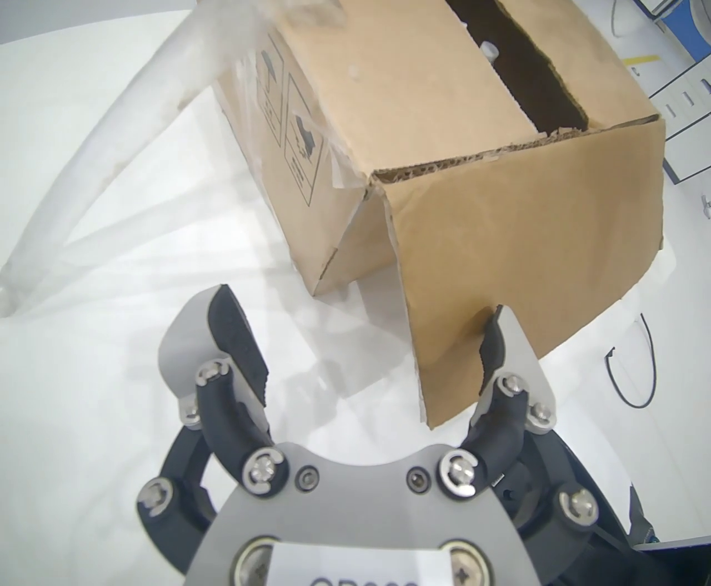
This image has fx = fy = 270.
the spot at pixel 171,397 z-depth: 191 mm
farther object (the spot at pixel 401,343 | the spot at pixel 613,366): the spot at pixel 613,366
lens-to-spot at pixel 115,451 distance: 172 mm
